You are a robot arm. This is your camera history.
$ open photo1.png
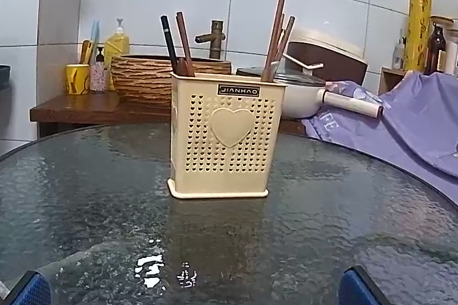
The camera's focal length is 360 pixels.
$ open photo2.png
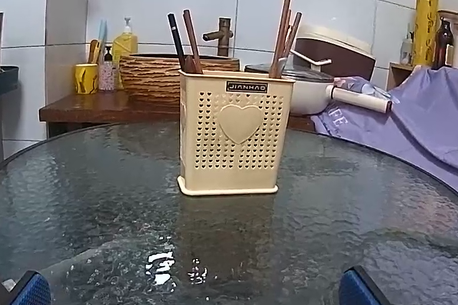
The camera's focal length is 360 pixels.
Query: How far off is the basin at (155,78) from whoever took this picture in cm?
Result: 99.2
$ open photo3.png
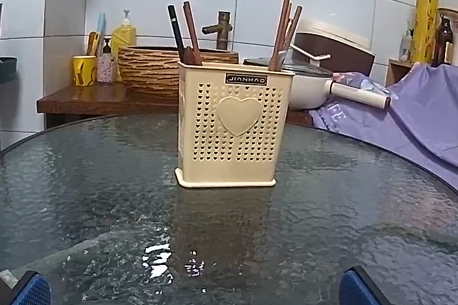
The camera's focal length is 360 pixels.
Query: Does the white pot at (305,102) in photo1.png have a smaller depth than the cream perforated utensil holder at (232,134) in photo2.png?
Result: No.
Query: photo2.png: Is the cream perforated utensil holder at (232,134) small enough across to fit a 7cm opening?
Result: No.
